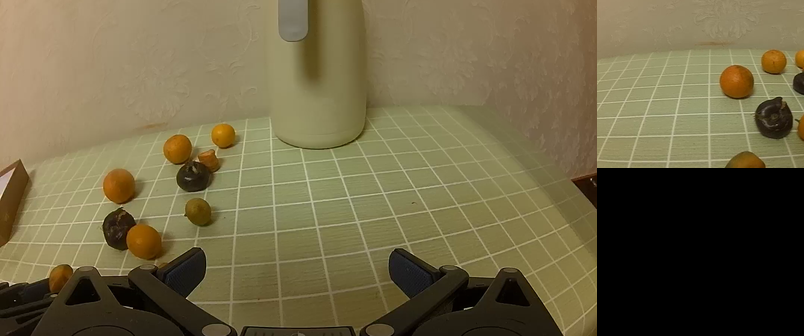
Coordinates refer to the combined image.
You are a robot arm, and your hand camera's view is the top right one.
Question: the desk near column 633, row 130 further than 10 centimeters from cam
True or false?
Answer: True.

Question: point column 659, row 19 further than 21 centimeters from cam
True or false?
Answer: True.

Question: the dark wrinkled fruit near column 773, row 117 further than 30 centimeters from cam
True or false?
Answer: False.

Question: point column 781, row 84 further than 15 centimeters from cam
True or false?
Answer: True.

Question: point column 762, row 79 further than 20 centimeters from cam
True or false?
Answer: True.

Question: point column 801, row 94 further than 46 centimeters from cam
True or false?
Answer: False.

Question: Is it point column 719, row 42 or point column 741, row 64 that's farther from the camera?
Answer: Point column 719, row 42.

